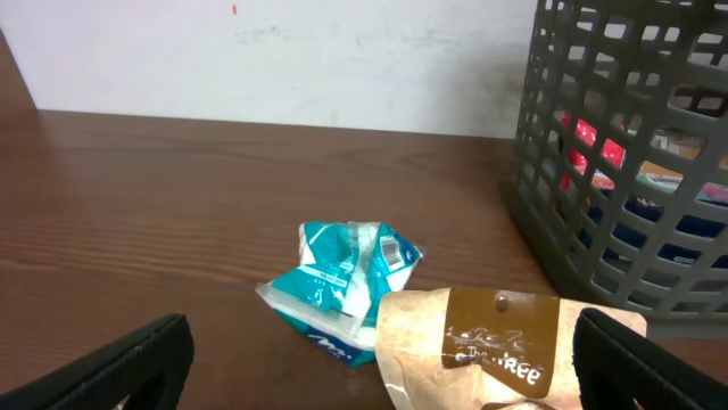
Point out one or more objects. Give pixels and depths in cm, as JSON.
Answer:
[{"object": "brown packet", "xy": [489, 341], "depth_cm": 22.7}]

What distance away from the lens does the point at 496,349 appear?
226 millimetres

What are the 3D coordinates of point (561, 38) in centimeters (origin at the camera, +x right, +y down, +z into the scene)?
(15.3, -13.2, 28.7)

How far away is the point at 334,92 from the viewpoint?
58.4 cm

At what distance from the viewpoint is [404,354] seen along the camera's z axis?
232 mm

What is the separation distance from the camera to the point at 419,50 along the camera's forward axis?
542mm

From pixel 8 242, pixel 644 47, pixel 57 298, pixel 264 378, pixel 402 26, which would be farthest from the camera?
pixel 402 26

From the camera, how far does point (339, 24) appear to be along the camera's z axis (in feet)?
1.74

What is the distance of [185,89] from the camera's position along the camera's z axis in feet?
1.96

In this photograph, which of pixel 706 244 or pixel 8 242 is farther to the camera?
pixel 8 242

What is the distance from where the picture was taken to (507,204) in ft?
1.46

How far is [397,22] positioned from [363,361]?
459 mm

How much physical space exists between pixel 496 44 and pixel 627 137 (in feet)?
1.20

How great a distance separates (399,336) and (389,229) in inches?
3.97

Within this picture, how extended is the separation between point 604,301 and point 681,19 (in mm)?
182

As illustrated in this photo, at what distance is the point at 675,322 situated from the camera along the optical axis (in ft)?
0.87

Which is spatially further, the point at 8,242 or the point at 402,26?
the point at 402,26

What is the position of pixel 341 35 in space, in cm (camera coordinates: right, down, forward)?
(-3.6, -24.8, 53.8)
